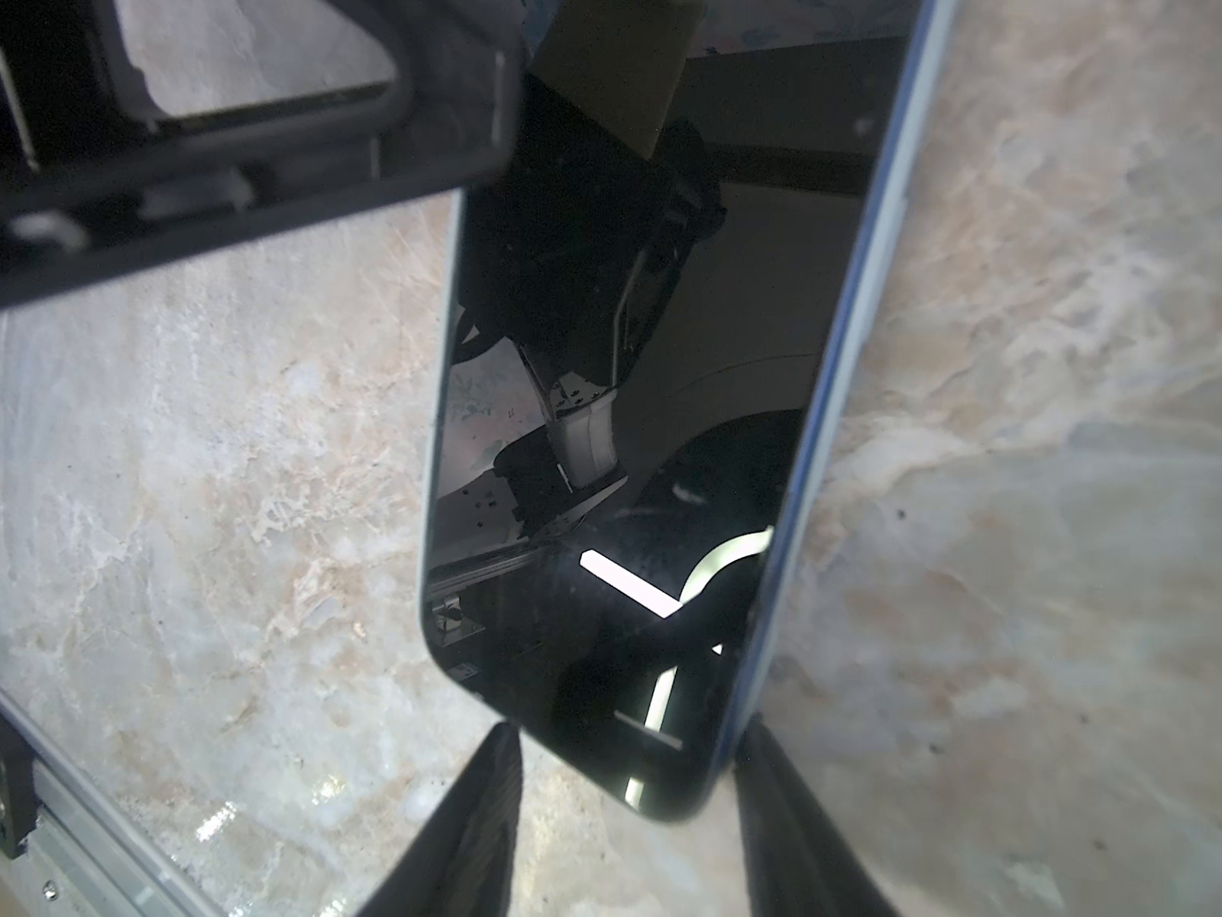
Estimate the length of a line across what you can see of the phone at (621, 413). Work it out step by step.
Actual size ≈ 12.8 cm
Opposite edges: (526, 730), (731, 53)
Apparent size = √((731 − 526)² + (730 − 53)²) = 707 px
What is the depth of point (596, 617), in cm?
10.6
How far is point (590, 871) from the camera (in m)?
0.122
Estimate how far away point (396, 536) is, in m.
0.131
